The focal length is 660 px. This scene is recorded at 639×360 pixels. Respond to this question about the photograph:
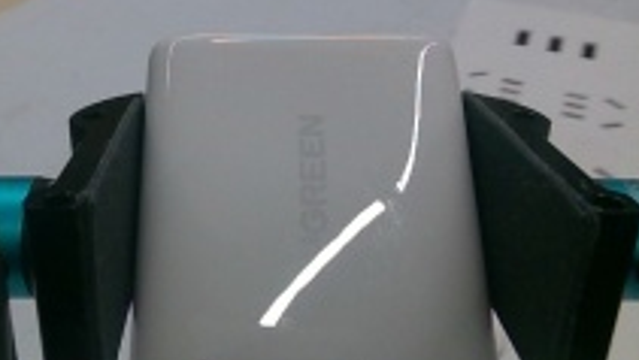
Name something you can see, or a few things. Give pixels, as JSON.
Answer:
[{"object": "white charger", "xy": [313, 210]}]

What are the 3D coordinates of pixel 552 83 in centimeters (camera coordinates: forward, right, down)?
(28.5, 9.6, -4.1)

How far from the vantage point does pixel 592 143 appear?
0.261 metres

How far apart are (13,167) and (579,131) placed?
0.241 m

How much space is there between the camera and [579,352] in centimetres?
8.0

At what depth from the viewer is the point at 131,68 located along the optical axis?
0.339 metres

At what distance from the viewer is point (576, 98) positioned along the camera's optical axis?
278 mm

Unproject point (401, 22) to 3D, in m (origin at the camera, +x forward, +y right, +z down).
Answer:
(0.368, 0.044, -0.088)

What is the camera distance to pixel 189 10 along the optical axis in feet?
1.237

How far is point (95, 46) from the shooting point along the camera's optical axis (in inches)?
13.91

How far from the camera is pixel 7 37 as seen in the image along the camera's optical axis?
35.9 cm

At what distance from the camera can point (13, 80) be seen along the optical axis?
33.2 centimetres
